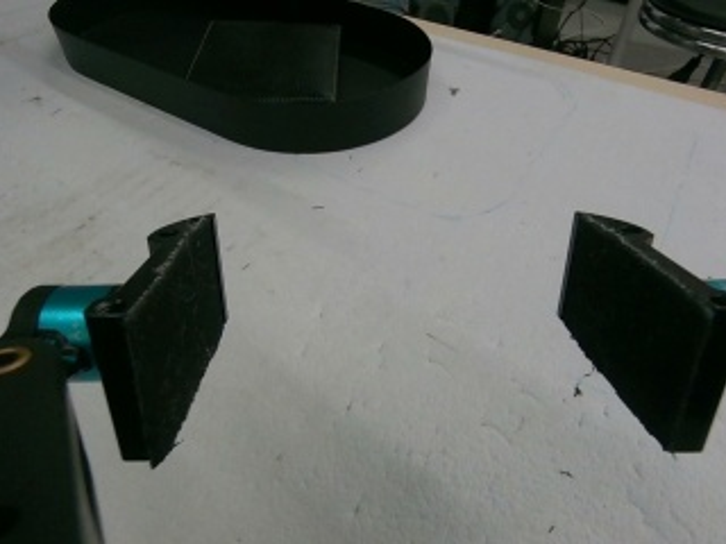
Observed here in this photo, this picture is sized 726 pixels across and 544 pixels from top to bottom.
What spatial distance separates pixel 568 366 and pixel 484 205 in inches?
3.73

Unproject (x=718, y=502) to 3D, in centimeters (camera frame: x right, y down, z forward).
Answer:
(10.6, 6.9, 14.8)

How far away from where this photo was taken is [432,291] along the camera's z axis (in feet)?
0.67

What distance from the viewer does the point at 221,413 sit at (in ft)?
0.54

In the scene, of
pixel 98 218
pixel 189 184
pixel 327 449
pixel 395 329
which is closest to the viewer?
pixel 327 449

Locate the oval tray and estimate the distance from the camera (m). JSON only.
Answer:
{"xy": [350, 112], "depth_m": 0.264}

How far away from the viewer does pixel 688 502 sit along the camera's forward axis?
0.486ft

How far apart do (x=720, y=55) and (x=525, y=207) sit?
31.79 inches

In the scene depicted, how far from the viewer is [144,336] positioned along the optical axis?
77 millimetres

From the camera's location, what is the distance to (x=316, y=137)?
0.27 m

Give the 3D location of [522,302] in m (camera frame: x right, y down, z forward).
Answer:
(0.065, 0.012, 0.201)

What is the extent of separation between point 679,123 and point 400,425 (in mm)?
270

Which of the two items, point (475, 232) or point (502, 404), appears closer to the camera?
point (502, 404)

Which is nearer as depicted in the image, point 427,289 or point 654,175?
point 427,289

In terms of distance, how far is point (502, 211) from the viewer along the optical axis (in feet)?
0.79

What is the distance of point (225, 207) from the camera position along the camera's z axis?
0.793 feet

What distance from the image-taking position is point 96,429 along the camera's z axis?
0.526 ft

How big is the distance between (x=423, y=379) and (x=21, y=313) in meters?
0.13
